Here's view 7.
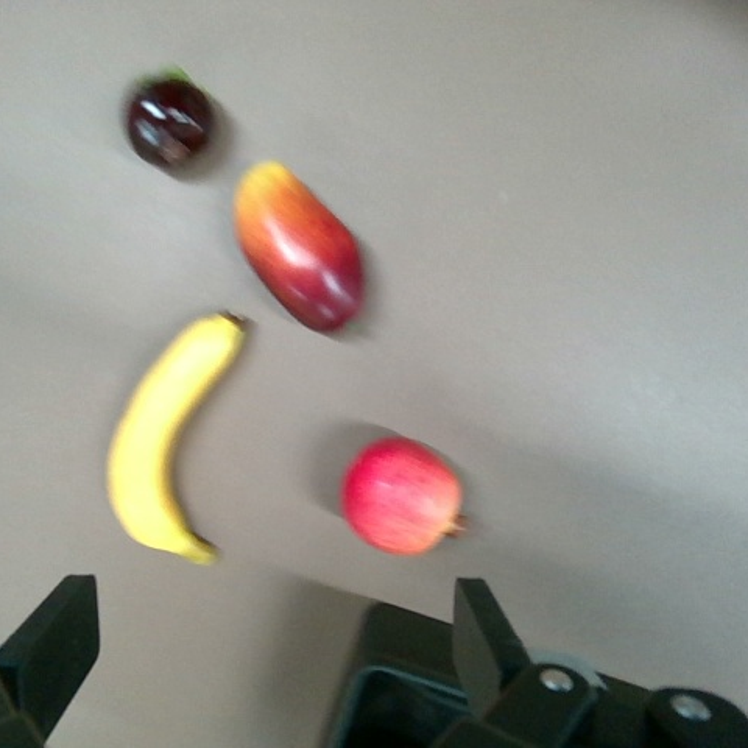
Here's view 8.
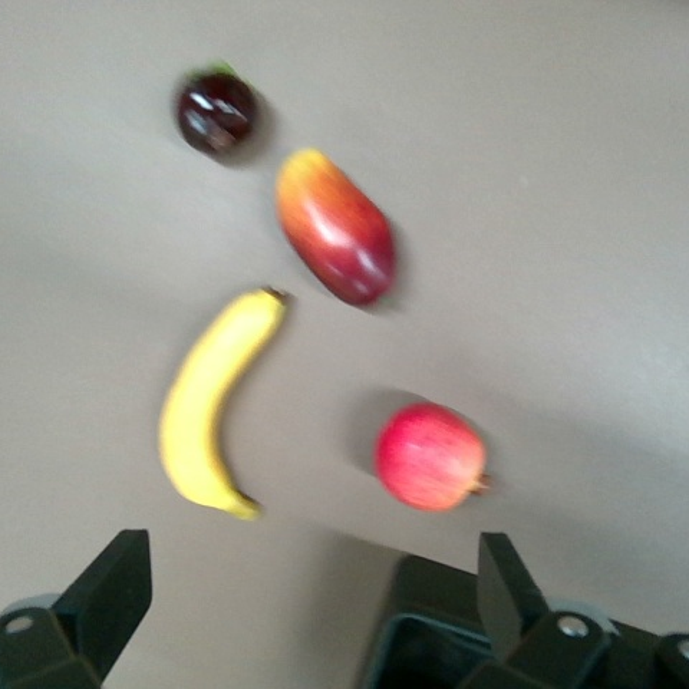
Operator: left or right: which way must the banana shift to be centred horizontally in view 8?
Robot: right
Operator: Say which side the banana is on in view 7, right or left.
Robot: left
